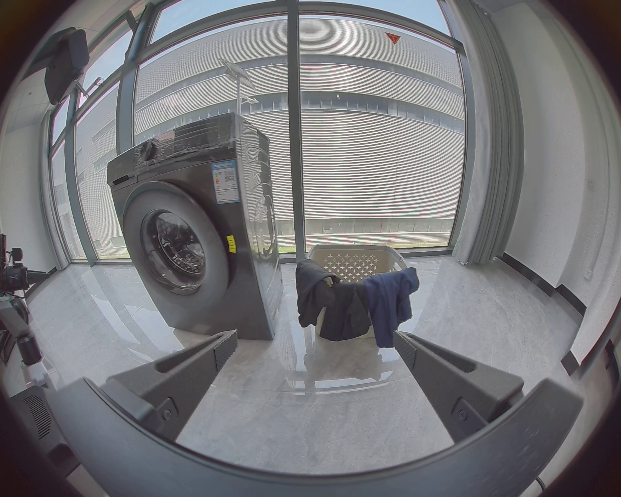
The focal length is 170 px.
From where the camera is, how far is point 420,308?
811 mm

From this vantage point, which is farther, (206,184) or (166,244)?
(166,244)

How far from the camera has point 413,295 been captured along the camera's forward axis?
0.914 m

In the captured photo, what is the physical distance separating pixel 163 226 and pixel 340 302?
0.702 metres

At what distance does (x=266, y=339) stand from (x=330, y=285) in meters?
0.400

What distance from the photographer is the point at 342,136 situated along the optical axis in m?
1.017

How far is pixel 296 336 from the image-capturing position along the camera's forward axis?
71.6 cm

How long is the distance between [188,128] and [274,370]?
85.5cm

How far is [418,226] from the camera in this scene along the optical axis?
133.7 cm

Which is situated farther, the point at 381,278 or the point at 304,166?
the point at 304,166

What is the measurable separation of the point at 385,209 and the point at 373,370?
1.126 m

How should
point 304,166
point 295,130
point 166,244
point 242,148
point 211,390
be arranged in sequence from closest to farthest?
point 242,148 → point 211,390 → point 166,244 → point 295,130 → point 304,166

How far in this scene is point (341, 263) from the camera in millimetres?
798

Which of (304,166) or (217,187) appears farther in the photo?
(304,166)

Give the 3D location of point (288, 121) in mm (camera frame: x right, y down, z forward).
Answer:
(-145, -817, 927)

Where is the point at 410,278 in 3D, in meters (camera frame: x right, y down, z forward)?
(0.339, 0.105, 0.516)

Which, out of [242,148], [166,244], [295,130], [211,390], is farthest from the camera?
[295,130]

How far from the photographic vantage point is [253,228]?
1.669ft

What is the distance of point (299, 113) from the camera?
84.4cm

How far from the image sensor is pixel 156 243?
523 millimetres

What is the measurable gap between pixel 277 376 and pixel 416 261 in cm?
132.7

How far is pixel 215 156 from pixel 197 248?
37.3 cm

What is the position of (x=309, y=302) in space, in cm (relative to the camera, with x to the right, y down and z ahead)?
(-0.3, 18.1, 54.1)
